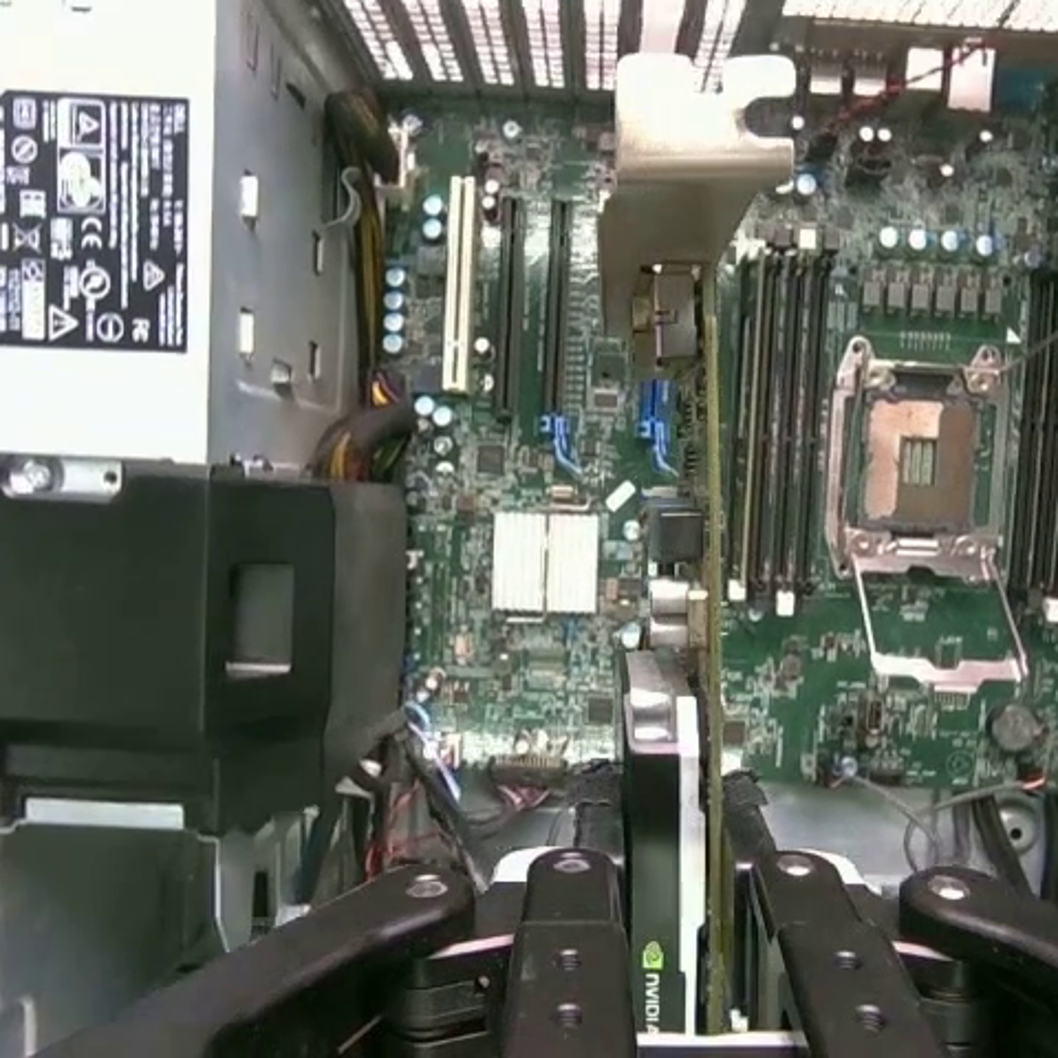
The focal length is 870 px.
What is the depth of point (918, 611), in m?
0.38
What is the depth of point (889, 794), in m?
0.38
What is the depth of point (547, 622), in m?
0.37
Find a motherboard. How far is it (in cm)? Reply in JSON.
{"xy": [554, 563], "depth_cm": 36.7}
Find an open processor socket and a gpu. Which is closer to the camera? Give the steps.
Open processor socket: pixel (937, 452), depth ~ 37.1 cm
Gpu: pixel (662, 827), depth ~ 12.7 cm
Comparison: 12.7 < 37.1
Answer: gpu
